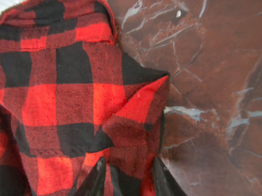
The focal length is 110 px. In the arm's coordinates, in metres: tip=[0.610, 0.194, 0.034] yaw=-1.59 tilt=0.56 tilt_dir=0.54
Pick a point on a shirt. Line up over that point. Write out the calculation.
Shirt: at (73, 101)
Where the gripper would land: (126, 161)
Offset right in the image ≈ -0.055 m
Offset up in the image ≈ 0.048 m
Image right, in the arm's axes = (cos(yaw), sin(yaw)) = (cos(-1.59), sin(-1.59)) = (-0.019, -1.000)
Image up, in the arm's axes = (-sin(yaw), cos(yaw)) = (1.000, -0.019)
Move = offset right × image right + offset up × image up = -0.055 × (-0.019, -1.000) + 0.048 × (1.000, -0.019) = (0.049, 0.054) m
Goal = tip + move = (0.610, 0.194) + (0.049, 0.054) = (0.659, 0.248) m
Distance to move = √(0.049² + 0.054²) = 0.073 m
Lined up before moving (within 0.02 m)? 0.073 ≥ 0.02, so no
